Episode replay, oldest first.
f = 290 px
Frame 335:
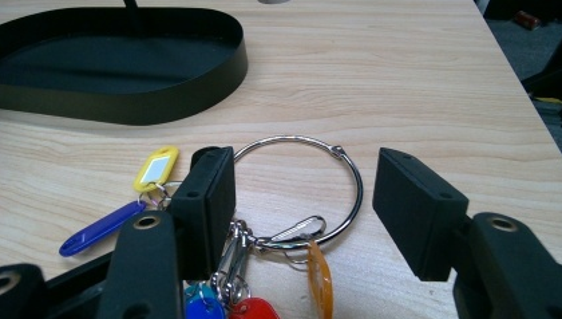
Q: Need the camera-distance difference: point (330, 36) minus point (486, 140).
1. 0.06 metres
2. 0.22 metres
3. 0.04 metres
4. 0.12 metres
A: 4
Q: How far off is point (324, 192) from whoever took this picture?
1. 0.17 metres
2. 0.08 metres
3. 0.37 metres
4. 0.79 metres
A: 1
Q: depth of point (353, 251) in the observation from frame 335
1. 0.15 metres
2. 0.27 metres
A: 1
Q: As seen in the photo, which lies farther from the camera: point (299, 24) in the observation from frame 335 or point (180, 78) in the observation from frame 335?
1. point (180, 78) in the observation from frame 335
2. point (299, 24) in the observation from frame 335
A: 2
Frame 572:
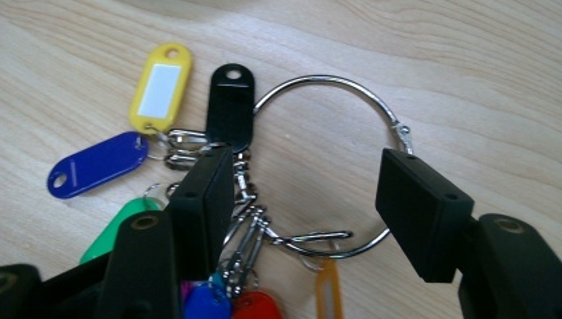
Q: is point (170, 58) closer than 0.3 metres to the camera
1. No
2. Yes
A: 2
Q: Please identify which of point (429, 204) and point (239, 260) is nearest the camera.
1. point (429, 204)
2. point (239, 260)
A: 1
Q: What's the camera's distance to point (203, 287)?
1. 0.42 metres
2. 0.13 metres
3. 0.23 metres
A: 2
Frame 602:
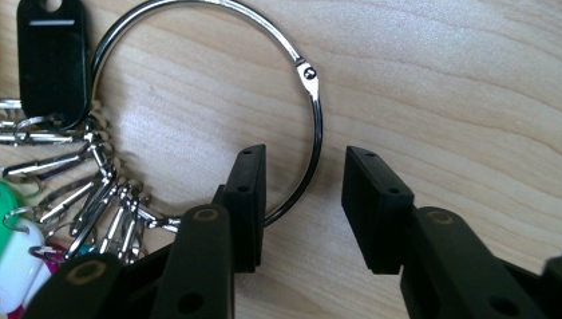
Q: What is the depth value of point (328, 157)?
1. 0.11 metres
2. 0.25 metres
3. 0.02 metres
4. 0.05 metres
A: 1
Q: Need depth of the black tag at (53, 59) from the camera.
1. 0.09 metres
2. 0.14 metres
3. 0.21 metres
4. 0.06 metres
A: 1
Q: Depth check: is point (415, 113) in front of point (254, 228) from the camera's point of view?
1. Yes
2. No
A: 2
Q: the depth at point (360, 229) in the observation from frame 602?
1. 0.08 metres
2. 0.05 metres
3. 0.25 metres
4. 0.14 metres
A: 1
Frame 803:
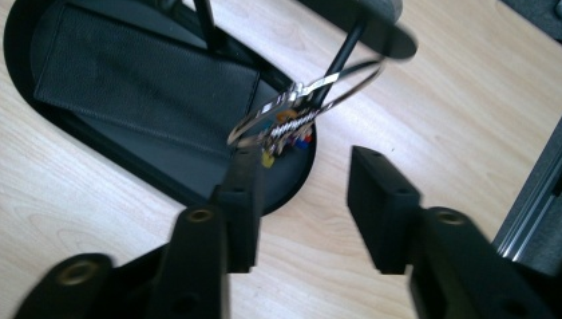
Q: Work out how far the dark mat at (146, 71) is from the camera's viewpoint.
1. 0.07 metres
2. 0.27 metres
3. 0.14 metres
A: 2
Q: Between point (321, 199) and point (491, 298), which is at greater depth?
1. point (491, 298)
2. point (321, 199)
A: 2
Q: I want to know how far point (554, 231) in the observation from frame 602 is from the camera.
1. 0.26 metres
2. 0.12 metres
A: 2
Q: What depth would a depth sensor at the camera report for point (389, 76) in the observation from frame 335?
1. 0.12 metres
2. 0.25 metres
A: 2
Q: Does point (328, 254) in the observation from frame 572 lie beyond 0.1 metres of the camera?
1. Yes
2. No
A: 1
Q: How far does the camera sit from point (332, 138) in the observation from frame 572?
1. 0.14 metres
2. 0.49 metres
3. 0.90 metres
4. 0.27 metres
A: 1
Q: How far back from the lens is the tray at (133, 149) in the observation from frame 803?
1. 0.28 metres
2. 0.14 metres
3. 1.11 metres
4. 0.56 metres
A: 1
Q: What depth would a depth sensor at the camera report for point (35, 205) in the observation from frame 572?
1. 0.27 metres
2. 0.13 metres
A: 2
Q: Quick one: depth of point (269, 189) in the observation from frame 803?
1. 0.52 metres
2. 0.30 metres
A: 2
